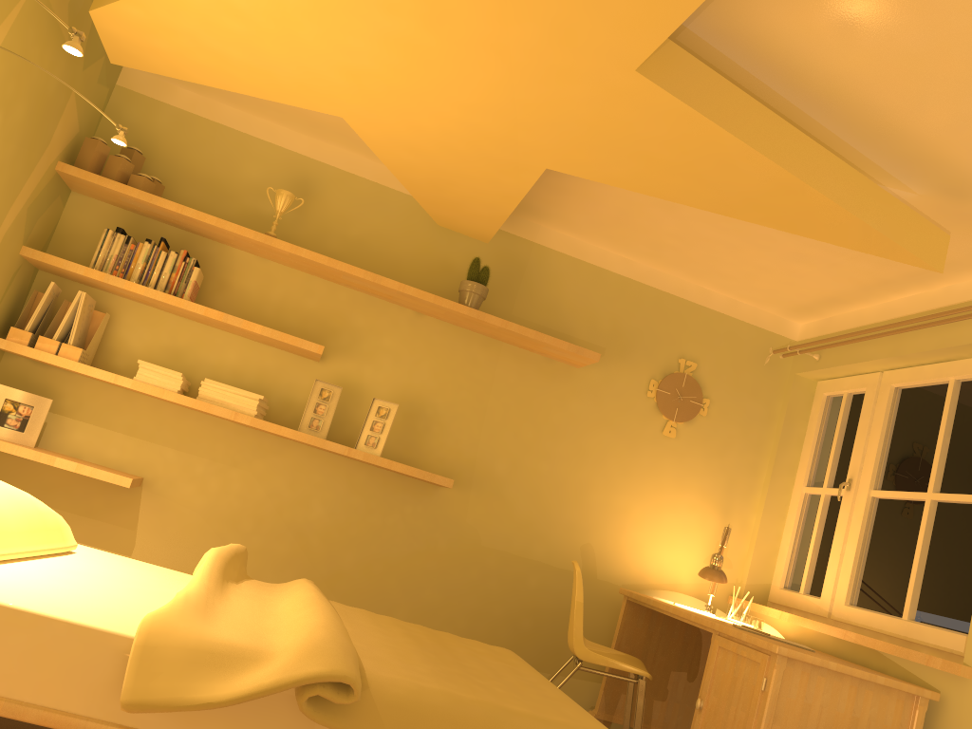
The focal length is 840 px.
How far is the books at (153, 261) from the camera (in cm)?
383.3
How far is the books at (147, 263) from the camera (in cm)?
382.6
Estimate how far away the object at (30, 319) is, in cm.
368.5
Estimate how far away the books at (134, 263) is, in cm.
381.8
